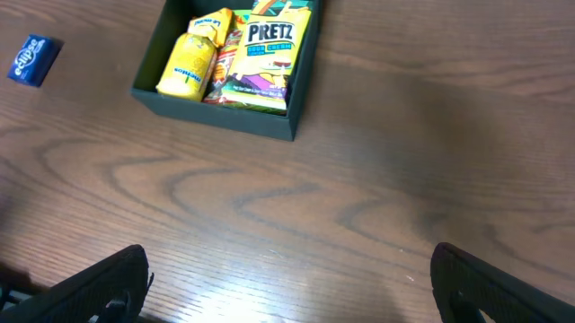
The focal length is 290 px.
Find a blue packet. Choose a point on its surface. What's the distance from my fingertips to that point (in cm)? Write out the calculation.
Where the fingertips would meet: at (284, 267), depth ≈ 9.5 cm
Blue packet: at (37, 55), depth ≈ 43.5 cm
Forward = object depth − fingertip depth = 43.5 − 9.5 = 34.0 cm
Right of the fingertips ≈ -37.3 cm
Down from the fingertips ≈ -19.3 cm
Straight-line distance = √(forward² + right² + down²) = √(34.0² + (-37.3)² + (-19.3)²) = 54.0 cm
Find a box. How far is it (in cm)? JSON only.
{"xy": [250, 121], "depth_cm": 35.6}
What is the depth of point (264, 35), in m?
0.35
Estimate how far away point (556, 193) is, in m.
0.35
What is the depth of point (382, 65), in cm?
41.4
